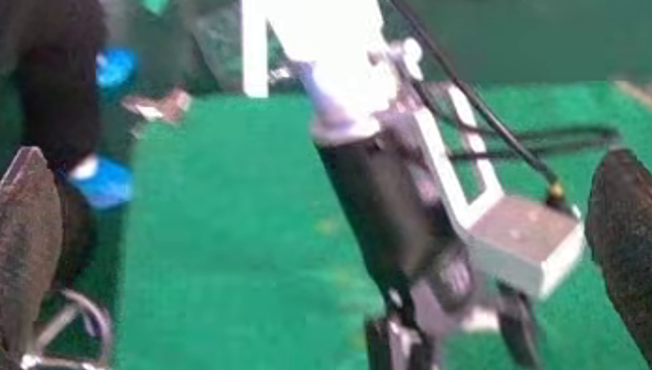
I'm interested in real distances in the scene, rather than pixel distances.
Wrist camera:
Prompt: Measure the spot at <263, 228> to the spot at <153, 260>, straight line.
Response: 10.5 centimeters

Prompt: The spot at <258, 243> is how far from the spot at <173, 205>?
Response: 9.7 centimeters

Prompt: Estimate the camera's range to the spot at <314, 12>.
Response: 46.5 centimeters

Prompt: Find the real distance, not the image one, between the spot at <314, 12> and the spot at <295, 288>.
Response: 30.1 centimeters

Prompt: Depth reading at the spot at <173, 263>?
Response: 71.9 centimeters

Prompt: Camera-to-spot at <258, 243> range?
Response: 74.3 centimeters

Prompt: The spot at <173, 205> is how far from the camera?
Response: 77.9 centimeters

